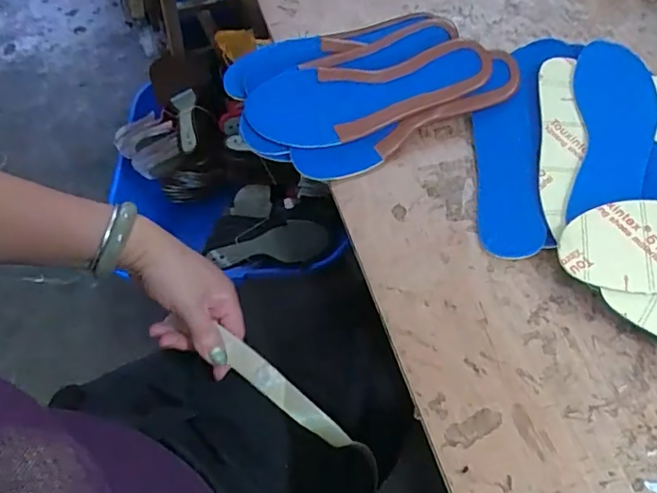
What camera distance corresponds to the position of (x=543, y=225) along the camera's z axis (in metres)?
0.40

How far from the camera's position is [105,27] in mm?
1893

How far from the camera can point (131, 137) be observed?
3.964 ft

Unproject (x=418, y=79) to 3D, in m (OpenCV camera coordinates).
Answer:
(0.081, -0.148, 0.464)

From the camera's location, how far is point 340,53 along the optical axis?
0.48 m

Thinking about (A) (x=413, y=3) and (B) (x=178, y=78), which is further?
(B) (x=178, y=78)

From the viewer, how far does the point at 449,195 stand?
1.428 ft

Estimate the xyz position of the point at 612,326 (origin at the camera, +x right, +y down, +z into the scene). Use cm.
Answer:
(20.3, 5.8, 36.7)

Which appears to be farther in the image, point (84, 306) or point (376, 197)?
point (84, 306)

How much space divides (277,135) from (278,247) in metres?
0.59

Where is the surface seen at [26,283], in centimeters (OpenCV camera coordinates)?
(-69.1, 8.4, 127.4)

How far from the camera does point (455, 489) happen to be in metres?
0.32

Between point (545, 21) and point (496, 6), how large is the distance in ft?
0.18

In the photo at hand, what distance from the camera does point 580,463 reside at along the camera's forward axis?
1.066 ft

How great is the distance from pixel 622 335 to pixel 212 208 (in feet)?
3.17

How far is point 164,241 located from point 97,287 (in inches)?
34.59

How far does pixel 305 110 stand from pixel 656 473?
1.197 feet

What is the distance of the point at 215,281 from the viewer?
1.584 ft

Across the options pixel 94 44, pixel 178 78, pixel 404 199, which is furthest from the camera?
pixel 94 44

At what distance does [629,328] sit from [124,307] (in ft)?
3.70

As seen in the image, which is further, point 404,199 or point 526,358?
point 404,199

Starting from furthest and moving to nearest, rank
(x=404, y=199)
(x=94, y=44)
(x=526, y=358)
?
1. (x=94, y=44)
2. (x=404, y=199)
3. (x=526, y=358)

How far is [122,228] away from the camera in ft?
1.51
